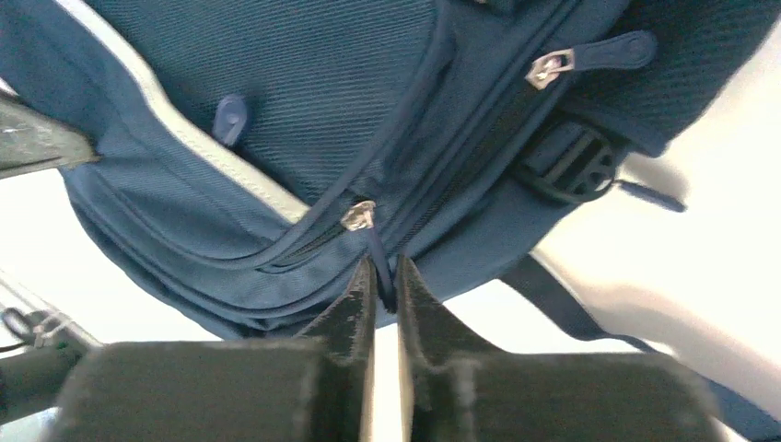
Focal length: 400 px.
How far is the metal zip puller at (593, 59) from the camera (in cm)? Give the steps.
Physical size ≈ 4.6 cm
Edges: (526, 77), (656, 44)
Size in the image = sqrt((656 - 526)^2 + (77 - 44)^2) = 134 px
Distance = focal length * physical size / size in the image = 400 * 4.6 / 134 = 13.7 cm
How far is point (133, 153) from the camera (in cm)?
18.4
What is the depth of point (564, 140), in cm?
15.0
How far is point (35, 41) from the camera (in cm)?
19.3
